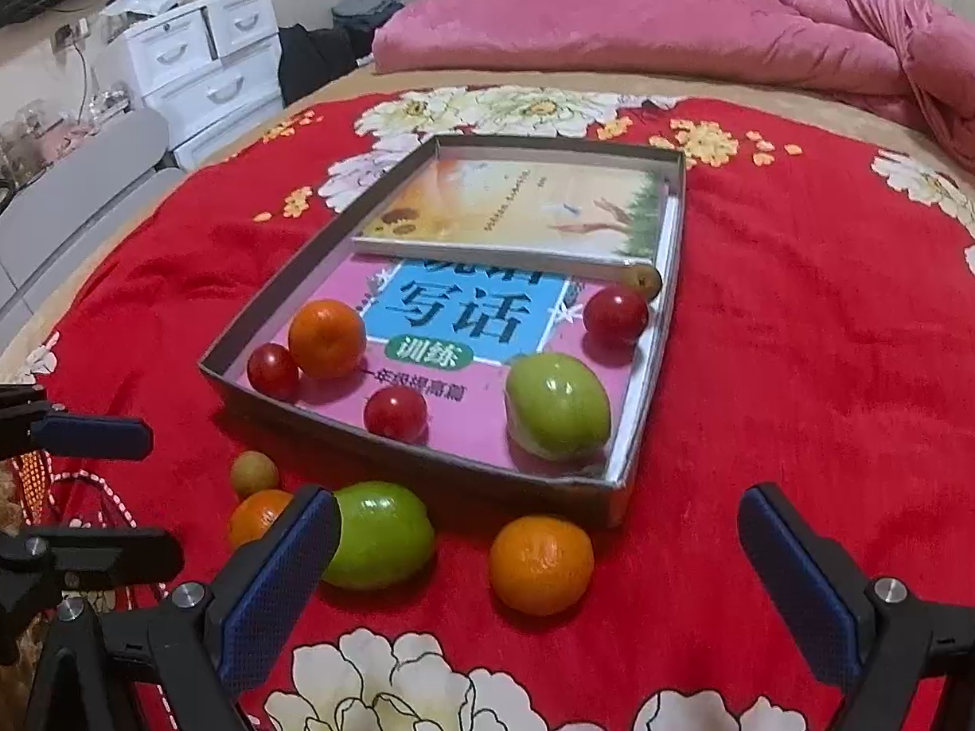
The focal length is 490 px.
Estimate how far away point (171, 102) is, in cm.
96.1
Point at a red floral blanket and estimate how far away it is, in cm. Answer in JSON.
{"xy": [863, 348], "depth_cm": 23.1}
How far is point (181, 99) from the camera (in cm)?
99.3
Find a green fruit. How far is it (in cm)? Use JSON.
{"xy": [558, 402], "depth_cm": 18.3}
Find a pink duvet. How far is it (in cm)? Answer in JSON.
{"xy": [784, 22], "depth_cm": 56.5}
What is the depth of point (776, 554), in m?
0.09
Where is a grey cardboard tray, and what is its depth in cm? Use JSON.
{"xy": [594, 499], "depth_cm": 16.7}
